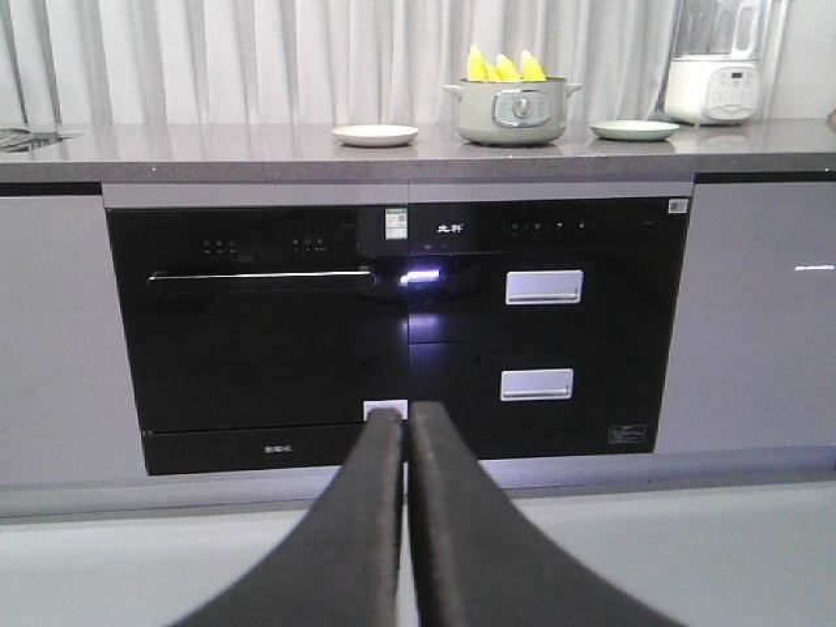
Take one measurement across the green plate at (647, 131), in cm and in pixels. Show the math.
Real size: about 18.2 cm
Edge pixels: (592, 131), (677, 131)
Size in pixels = 677 - 592 = 85 px
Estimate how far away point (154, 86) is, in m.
1.81
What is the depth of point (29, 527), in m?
1.50
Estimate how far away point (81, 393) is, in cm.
138.5
